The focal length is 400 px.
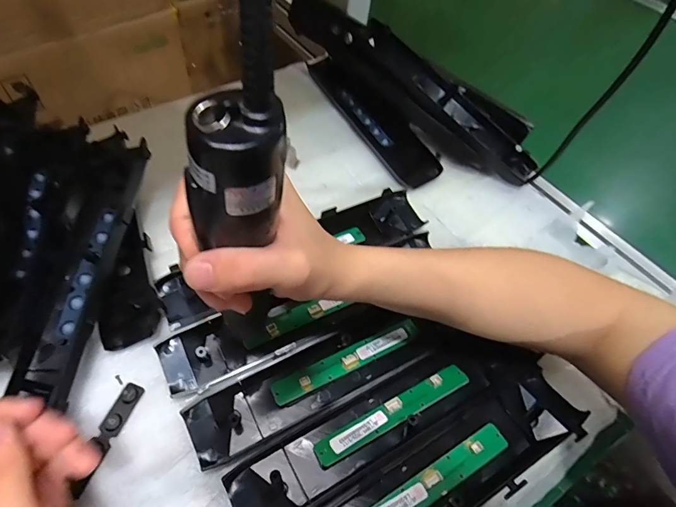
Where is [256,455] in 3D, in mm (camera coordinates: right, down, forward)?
(-61, 151, 294)

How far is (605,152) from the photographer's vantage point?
1319mm

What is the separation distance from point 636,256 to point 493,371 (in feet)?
0.776

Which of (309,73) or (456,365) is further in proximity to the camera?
(309,73)

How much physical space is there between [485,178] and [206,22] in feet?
2.851

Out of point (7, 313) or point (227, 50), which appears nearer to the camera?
point (7, 313)

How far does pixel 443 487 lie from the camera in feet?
0.965

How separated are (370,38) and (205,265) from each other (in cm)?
43.5

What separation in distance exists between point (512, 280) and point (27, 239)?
16.15 inches

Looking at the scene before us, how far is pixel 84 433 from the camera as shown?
0.943ft

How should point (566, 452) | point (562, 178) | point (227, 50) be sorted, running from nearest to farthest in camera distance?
point (566, 452), point (227, 50), point (562, 178)

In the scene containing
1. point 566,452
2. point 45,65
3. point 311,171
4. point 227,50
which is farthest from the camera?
point 227,50

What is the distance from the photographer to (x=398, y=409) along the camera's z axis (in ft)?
1.054

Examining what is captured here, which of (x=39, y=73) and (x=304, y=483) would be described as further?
(x=39, y=73)

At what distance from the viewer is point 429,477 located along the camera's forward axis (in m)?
0.298

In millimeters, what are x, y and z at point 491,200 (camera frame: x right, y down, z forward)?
(174, -61, 477)

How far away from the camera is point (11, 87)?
77.3cm

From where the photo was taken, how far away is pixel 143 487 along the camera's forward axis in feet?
0.905

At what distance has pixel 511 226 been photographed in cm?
46.5

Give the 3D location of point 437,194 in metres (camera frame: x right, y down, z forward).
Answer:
(0.113, -0.068, 0.474)

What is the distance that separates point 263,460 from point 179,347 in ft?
0.374

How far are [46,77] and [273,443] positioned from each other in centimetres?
93.7

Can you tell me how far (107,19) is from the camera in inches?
32.39
